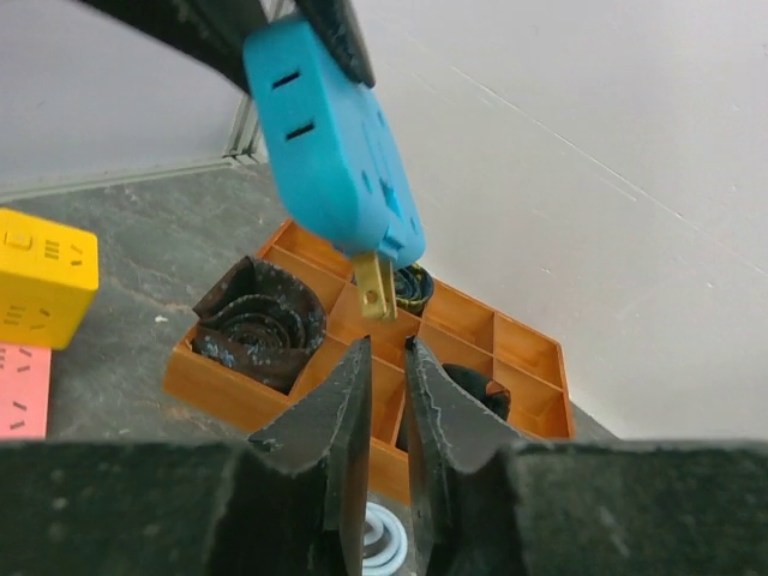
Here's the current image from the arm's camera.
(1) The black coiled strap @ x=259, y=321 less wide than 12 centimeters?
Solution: yes
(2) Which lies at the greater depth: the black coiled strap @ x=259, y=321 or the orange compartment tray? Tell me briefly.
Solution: I'd go with the orange compartment tray.
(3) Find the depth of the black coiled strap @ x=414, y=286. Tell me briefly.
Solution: Close to 55.4 centimeters.
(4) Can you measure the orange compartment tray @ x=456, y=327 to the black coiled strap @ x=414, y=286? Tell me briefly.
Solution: It comes to 8.2 centimeters.
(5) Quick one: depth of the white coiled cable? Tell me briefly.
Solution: That's 35.1 centimeters.
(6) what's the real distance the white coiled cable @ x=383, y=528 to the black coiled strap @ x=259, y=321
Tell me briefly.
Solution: My estimate is 18.8 centimeters.
